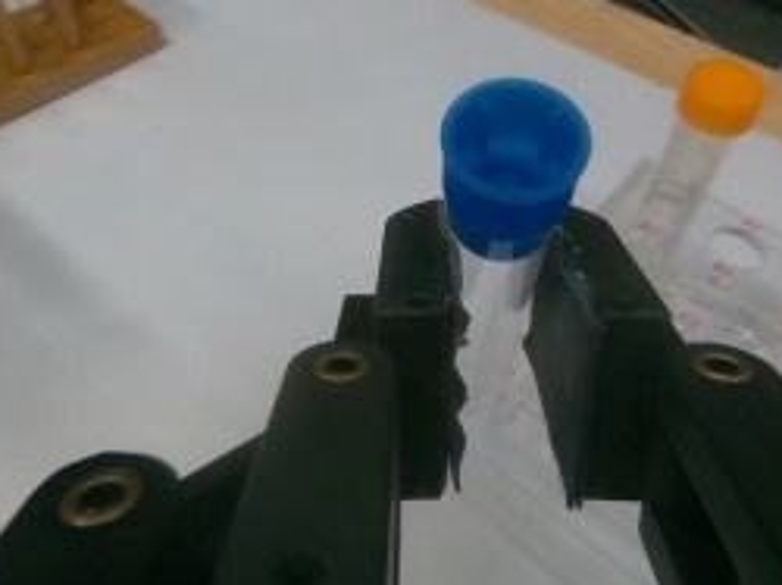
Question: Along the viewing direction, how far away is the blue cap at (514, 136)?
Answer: 7.1 cm

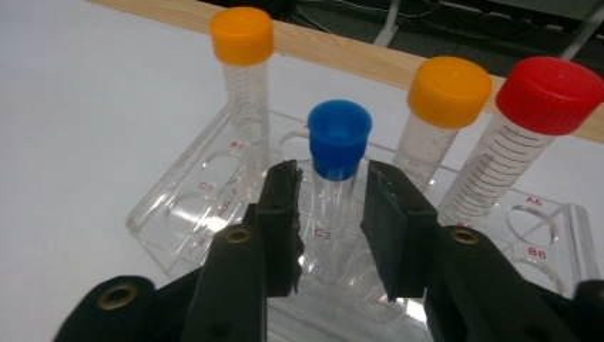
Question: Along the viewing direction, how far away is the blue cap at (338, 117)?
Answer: 6.7 cm

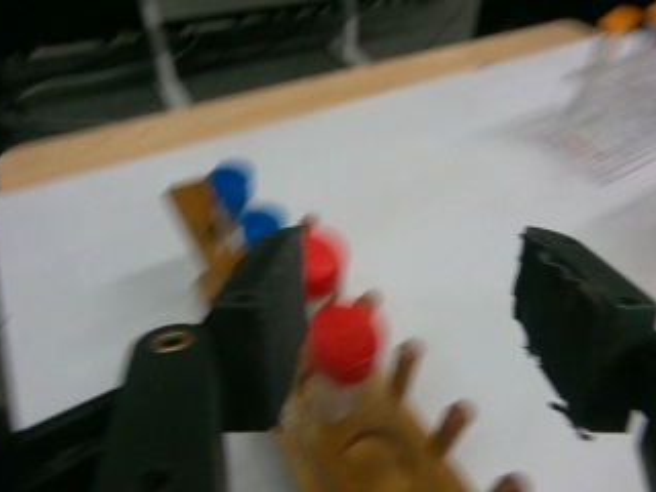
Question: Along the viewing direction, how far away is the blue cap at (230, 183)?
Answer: 17.5 cm

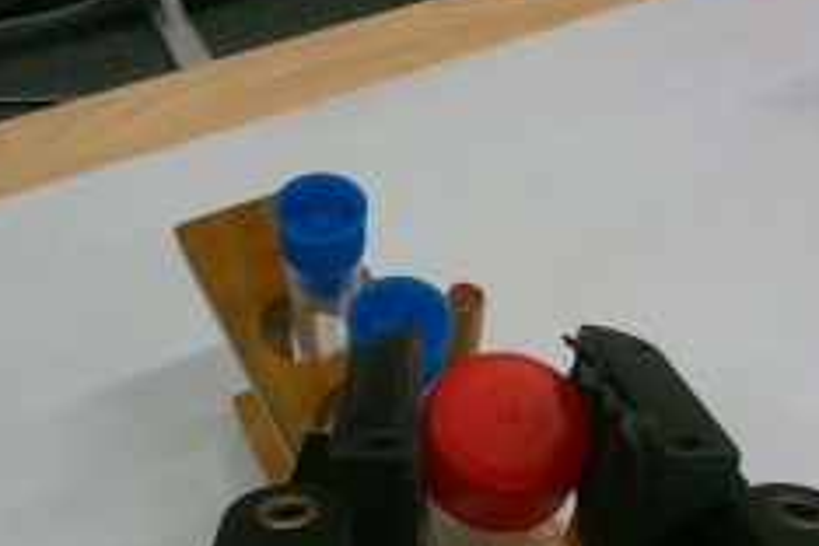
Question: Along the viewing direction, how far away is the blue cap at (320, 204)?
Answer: 13.5 cm

